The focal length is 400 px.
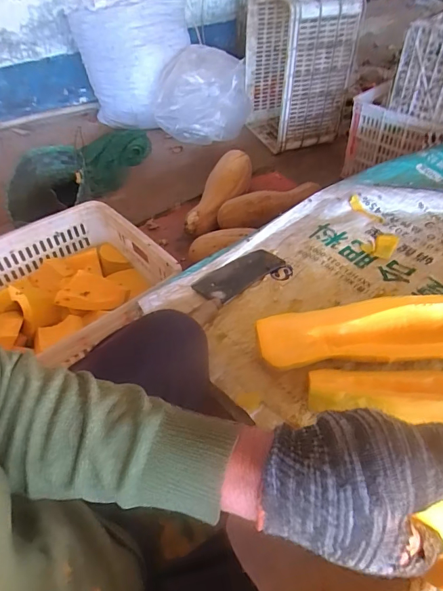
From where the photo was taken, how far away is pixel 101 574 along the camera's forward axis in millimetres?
292

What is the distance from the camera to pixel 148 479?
0.248m

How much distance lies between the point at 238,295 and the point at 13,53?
1.580m

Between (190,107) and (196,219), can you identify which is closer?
(196,219)

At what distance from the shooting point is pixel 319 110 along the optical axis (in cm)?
159.1

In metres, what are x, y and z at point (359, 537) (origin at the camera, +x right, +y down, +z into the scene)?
(0.071, 0.124, 0.206)

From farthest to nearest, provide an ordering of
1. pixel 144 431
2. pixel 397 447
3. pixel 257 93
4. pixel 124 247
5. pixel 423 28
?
1. pixel 257 93
2. pixel 423 28
3. pixel 124 247
4. pixel 144 431
5. pixel 397 447

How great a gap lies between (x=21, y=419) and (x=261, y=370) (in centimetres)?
36.3

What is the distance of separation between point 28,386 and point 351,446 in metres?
0.209

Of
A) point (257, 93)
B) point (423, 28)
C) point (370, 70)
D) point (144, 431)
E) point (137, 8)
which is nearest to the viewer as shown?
point (144, 431)

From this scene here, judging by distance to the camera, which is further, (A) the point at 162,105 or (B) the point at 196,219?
(A) the point at 162,105

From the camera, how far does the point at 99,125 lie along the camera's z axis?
181.4 centimetres

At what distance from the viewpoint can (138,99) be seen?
1.649 meters

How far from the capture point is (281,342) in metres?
0.554

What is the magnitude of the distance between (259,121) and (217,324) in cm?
152.1

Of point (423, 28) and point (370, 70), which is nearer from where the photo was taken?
point (423, 28)

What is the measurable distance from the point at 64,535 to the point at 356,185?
0.832m

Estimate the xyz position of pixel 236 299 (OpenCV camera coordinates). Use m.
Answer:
(0.025, 0.006, 0.681)

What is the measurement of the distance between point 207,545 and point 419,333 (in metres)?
0.408

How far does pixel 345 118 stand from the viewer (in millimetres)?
1834

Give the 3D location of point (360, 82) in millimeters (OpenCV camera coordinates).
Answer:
(817, -1250, 2347)

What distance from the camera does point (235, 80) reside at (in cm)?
168.6

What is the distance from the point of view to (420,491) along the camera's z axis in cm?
20.5
